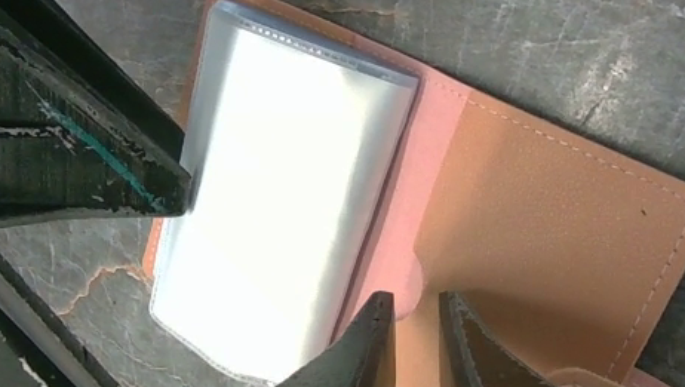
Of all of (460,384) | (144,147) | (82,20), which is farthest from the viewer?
(82,20)

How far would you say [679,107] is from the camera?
0.12 meters

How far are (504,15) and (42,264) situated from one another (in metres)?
0.23

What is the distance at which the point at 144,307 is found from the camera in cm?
24.5

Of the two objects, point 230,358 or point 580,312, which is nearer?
point 580,312

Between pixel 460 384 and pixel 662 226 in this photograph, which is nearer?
pixel 460 384

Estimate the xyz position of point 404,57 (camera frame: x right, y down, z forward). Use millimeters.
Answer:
(16, -34, 164)

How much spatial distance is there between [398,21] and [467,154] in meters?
0.04

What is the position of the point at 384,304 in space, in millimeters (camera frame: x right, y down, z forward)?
(9, 23, 131)

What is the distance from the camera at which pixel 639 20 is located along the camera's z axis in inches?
5.05

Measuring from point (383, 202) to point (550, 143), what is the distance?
47 millimetres

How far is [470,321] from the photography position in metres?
0.12

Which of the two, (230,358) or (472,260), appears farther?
(230,358)

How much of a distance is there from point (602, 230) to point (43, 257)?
0.24 m

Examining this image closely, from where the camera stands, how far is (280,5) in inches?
7.54

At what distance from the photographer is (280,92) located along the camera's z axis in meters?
0.17

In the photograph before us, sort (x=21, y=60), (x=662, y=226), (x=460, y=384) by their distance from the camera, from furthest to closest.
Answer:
(x=21, y=60) → (x=662, y=226) → (x=460, y=384)

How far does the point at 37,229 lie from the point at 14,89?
15.7 cm

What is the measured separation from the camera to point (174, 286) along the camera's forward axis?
0.19 m

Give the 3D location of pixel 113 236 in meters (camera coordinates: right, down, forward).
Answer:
(-0.086, 0.017, 0.255)

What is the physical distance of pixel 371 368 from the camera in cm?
9.5

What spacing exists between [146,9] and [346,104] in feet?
0.36

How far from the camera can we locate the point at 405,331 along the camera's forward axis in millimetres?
161
